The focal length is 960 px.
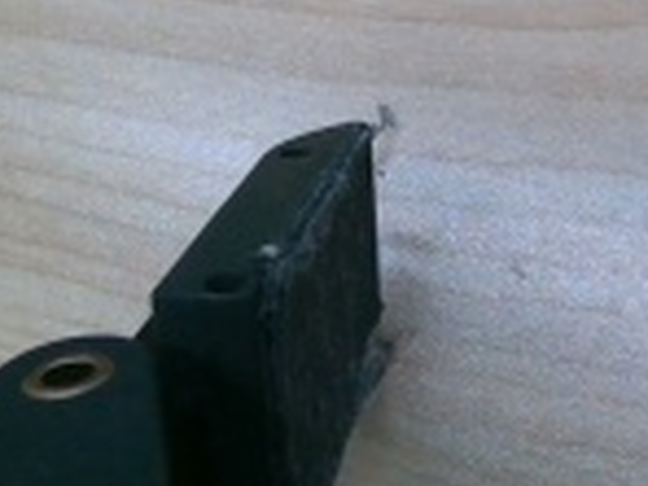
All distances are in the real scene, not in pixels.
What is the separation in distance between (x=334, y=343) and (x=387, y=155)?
0.042 m

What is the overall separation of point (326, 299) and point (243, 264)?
11 mm

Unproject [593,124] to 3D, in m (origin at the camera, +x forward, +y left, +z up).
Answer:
(0.116, -0.034, 0.015)

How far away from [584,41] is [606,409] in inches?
1.94

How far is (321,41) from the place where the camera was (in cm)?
12.9

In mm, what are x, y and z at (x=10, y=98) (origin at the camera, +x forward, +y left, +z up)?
(134, 39, 19)

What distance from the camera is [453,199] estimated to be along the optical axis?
0.115m

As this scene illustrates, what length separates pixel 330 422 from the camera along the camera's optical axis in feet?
0.270

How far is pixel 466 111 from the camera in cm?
12.0

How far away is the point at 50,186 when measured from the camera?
0.127 m

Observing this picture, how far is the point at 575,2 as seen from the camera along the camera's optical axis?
4.87 inches

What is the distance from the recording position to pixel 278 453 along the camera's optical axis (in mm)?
72

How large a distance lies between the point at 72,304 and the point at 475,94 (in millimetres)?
54

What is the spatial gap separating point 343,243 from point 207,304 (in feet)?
0.063

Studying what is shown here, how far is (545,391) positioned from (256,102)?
0.172 ft

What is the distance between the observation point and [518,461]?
0.330 feet

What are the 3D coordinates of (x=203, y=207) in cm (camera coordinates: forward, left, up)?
(12.1, 1.4, 0.4)

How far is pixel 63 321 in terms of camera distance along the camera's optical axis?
0.119 metres
